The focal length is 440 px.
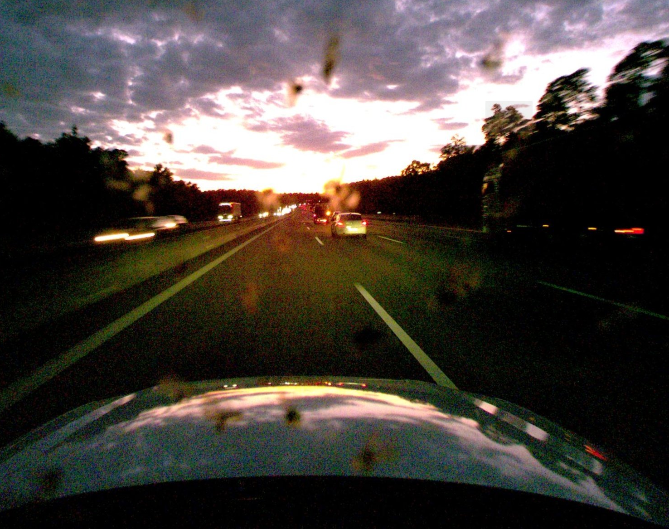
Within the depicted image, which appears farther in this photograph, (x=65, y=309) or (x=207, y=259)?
(x=207, y=259)

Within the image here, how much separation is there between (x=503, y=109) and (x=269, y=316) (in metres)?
82.4

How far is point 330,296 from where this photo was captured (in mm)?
7989

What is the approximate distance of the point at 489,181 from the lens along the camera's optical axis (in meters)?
21.4

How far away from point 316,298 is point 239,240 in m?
16.3

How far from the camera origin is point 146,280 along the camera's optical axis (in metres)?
9.65

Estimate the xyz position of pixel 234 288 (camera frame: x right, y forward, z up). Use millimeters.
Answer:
(-1984, 8712, -491)

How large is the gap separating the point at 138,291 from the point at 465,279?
6775mm

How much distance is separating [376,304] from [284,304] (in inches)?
58.7

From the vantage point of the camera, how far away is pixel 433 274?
1067 centimetres

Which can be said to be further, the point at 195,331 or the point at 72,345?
the point at 195,331

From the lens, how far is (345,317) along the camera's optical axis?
6.45m

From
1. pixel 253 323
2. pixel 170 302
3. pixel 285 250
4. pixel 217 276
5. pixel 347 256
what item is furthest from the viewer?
pixel 285 250

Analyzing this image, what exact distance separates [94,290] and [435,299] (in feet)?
19.3

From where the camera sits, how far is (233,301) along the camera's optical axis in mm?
7596

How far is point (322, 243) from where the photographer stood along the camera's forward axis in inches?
826

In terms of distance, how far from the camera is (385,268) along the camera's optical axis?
1170cm

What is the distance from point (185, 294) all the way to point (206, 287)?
78 cm

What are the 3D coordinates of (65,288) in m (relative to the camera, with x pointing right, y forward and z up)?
(-4.25, 6.66, -0.40)

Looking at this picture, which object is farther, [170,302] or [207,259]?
[207,259]

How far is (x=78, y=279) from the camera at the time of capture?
7039 mm

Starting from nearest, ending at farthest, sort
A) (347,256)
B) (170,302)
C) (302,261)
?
(170,302)
(302,261)
(347,256)

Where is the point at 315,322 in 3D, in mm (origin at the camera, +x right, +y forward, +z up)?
(-275, 6195, -782)
